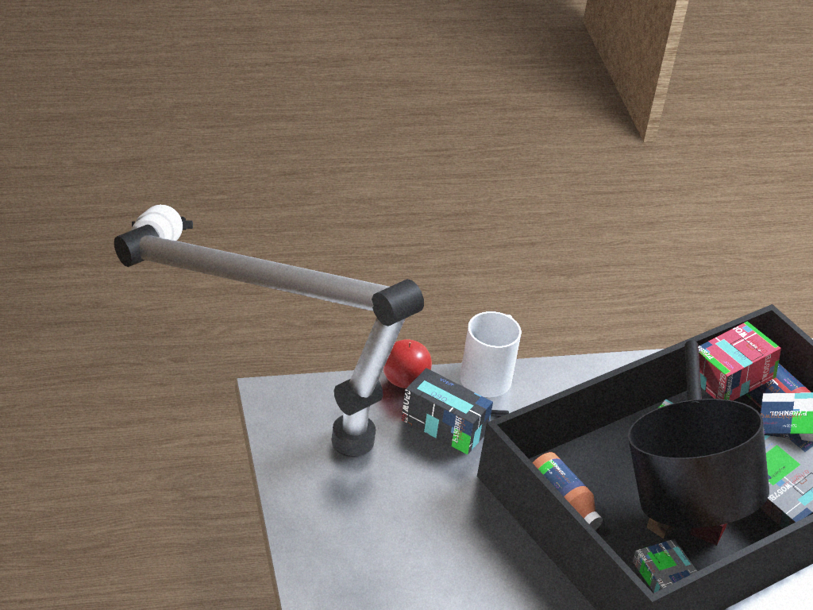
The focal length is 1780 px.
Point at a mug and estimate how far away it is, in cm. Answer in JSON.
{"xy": [490, 353], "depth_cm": 288.0}
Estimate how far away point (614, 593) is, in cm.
256.9
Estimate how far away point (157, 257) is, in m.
2.783
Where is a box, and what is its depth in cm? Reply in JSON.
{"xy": [663, 564], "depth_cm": 266.7}
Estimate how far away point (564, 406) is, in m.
2.807
